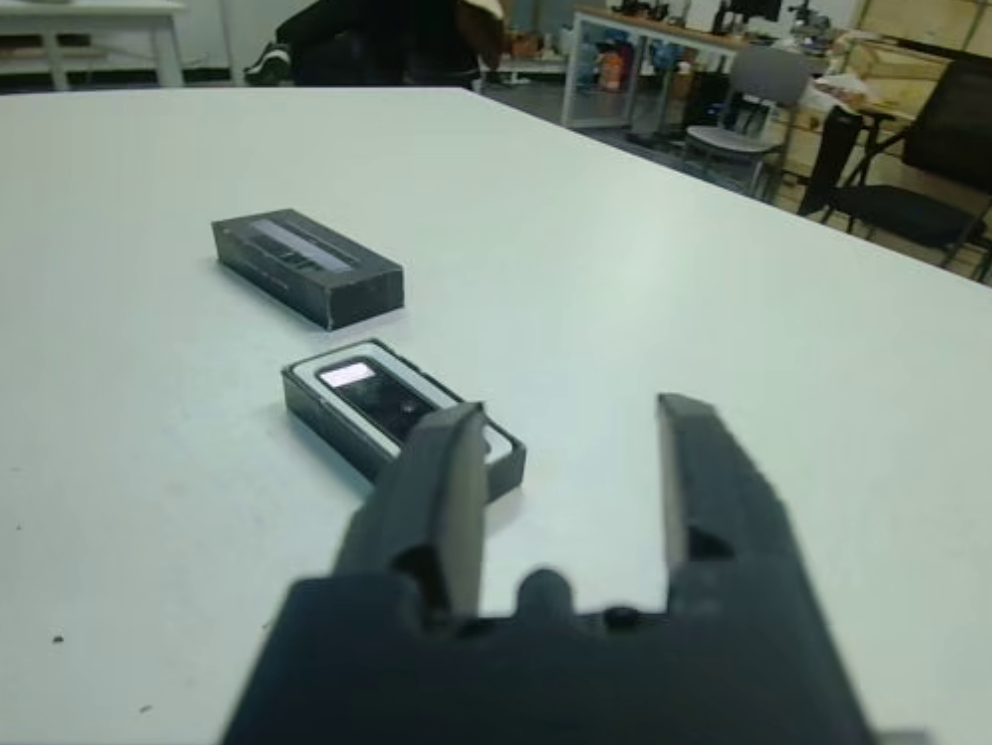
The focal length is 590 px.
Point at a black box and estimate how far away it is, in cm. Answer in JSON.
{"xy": [323, 273], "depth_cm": 32.5}
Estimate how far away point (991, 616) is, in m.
0.239
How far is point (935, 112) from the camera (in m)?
2.413
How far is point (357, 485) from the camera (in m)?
0.239
